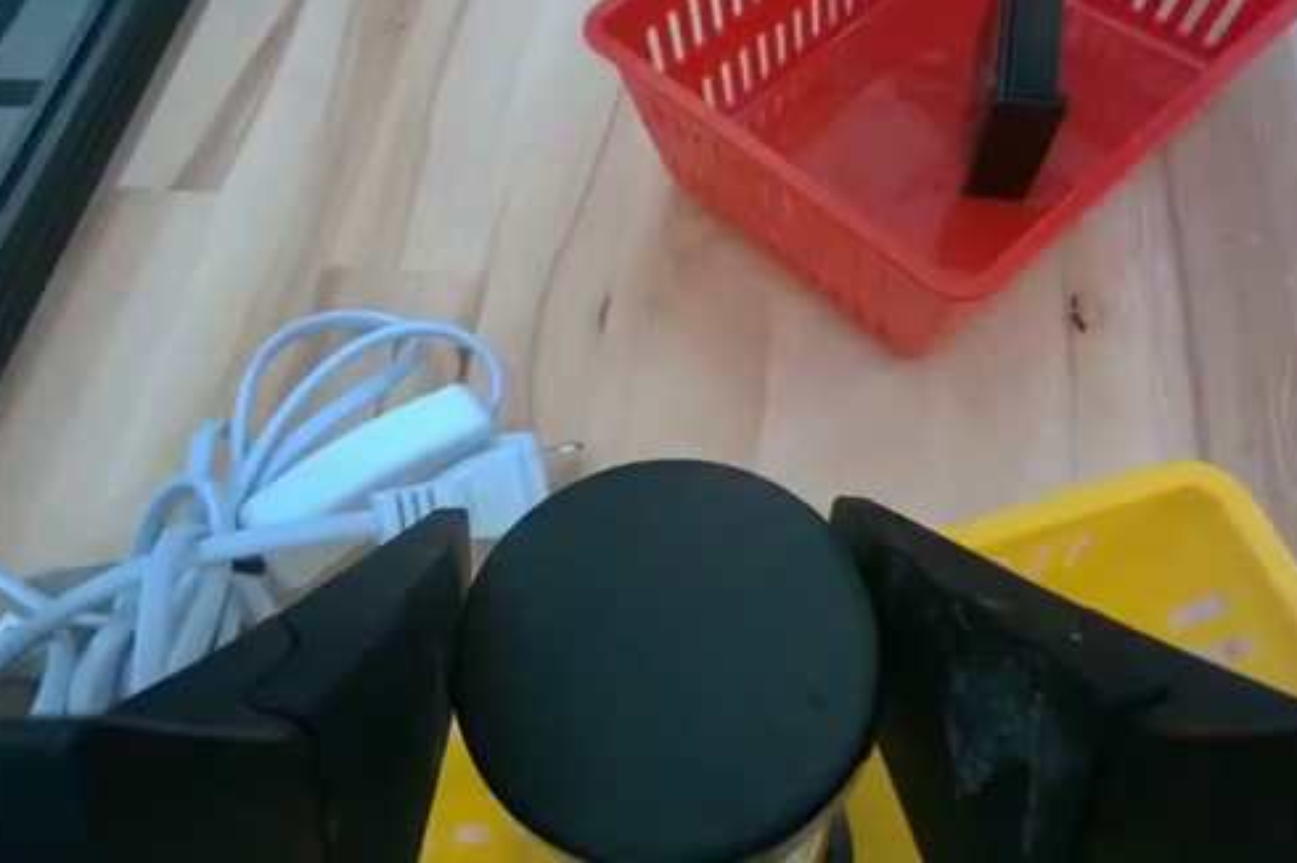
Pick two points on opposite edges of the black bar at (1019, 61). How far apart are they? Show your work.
Physical span ≈ 1.6 cm
Edges: (987, 56), (1060, 69)
Apparent span = √((1060 − 987)² + (69 − 56)²) = 74 px
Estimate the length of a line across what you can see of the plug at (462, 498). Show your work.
Physical span ≈ 1.7 cm
Edges: (448, 468), (481, 538)
Apparent span = √((481 − 448)² + (538 − 468)²) = 77 px
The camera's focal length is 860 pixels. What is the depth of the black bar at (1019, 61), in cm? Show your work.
Distance = focal length × physical span ÷ apparent span = 860 × 1.6 ÷ 74 = 18.6 cm
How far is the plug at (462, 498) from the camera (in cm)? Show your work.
Distance = focal length × physical span ÷ apparent span = 860 × 1.7 ÷ 77 = 19.0 cm
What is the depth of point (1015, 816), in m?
0.069
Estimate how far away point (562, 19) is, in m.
0.285
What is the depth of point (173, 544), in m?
0.159
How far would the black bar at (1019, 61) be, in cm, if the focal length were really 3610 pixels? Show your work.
Distance = focal length × physical span ÷ apparent span = 3610 × 1.6 ÷ 74 = 78.1 cm
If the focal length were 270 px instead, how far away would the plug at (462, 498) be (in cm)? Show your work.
Distance = focal length × physical span ÷ apparent span = 270 × 1.7 ÷ 77 = 6.0 cm
